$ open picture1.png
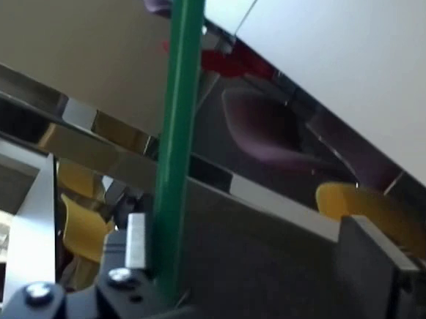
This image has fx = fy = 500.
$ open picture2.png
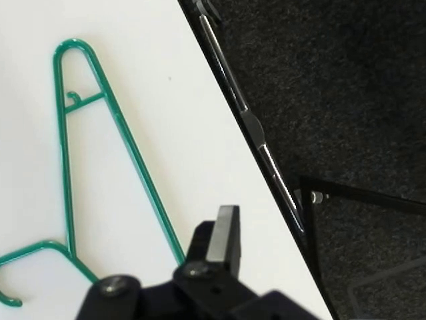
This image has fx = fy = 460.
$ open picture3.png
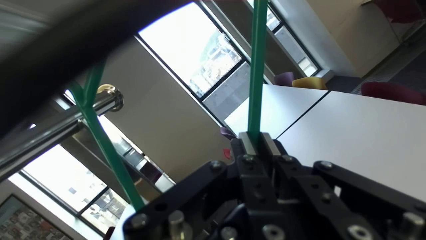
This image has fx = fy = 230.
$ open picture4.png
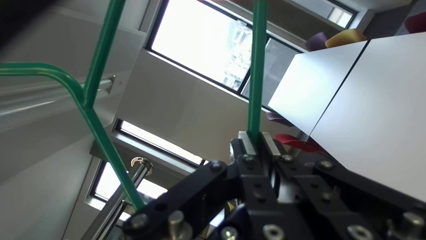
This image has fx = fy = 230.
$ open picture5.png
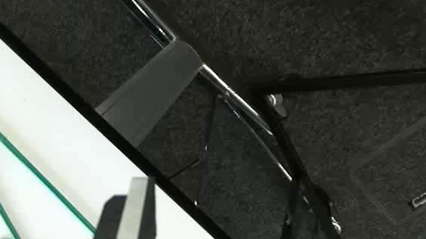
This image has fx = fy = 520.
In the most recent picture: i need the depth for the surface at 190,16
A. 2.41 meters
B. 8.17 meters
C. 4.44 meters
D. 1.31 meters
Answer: D.
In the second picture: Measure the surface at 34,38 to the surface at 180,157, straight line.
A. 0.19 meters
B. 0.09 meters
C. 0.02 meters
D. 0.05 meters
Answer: A.
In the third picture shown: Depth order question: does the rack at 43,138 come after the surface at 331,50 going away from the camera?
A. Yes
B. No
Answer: B.
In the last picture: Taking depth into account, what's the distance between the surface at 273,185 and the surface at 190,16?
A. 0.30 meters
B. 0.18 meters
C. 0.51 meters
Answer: C.
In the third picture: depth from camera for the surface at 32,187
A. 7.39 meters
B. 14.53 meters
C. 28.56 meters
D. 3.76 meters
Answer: D.
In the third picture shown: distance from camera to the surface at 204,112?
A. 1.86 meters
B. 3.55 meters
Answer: B.
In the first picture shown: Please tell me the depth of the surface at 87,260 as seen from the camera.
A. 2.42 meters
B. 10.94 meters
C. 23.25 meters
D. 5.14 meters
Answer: A.
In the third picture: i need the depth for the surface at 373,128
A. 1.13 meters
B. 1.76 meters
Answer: A.
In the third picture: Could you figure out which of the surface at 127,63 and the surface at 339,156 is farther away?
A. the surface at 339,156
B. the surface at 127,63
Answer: B.
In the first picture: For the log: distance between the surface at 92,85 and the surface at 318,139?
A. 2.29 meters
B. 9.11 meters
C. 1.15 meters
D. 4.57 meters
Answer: A.
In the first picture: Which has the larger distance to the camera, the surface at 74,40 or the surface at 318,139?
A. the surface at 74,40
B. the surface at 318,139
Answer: A.
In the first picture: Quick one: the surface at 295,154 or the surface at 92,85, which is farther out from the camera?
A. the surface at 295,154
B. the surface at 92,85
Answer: B.
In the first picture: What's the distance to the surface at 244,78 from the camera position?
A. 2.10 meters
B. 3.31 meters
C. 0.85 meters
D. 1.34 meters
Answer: A.
